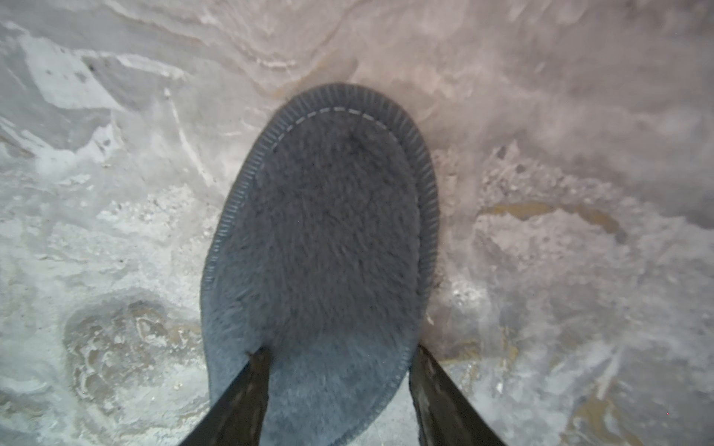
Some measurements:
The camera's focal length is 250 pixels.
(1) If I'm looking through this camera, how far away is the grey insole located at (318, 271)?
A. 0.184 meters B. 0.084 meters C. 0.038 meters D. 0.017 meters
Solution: B. 0.084 meters
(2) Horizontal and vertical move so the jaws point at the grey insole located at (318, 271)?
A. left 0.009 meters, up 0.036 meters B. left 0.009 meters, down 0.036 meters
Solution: A. left 0.009 meters, up 0.036 meters
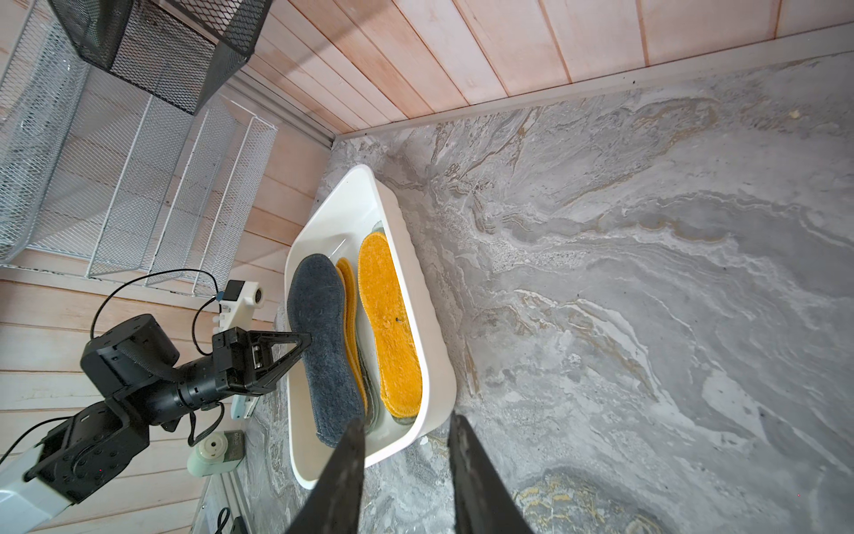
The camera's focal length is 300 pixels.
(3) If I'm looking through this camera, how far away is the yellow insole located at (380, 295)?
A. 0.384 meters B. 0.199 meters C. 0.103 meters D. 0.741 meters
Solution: A. 0.384 meters
